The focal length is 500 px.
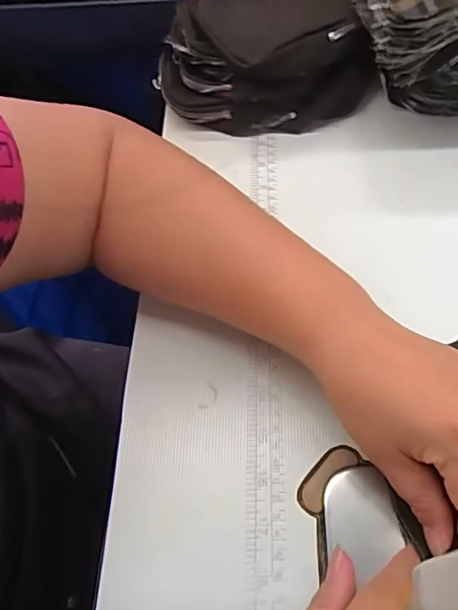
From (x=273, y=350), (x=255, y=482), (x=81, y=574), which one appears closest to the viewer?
(x=255, y=482)

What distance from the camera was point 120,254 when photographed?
337 millimetres

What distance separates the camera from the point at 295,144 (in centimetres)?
43.6

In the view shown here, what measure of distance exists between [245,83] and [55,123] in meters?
0.17

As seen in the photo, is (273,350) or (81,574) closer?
(273,350)

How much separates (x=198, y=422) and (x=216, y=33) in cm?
32.5

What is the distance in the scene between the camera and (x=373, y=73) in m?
0.43

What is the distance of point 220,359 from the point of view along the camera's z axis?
33.7 cm

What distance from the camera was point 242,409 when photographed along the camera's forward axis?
0.32 m

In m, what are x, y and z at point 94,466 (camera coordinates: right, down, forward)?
(-0.108, 0.139, 0.447)

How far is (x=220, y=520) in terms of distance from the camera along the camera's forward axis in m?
0.28

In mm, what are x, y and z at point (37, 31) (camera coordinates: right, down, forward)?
(-213, -318, 636)

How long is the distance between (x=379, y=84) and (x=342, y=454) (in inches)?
13.05

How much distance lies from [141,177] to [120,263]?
2.32 inches

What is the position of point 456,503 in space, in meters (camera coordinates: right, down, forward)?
(0.111, 0.096, 0.223)

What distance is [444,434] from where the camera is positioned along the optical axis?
0.715 ft

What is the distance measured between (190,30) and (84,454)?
38.8 cm

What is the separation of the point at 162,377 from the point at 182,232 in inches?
3.86

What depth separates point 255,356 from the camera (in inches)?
13.02

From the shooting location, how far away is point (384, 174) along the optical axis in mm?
399

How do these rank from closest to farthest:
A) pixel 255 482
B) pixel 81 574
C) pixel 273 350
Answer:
1. pixel 255 482
2. pixel 273 350
3. pixel 81 574

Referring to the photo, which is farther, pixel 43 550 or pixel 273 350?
pixel 43 550
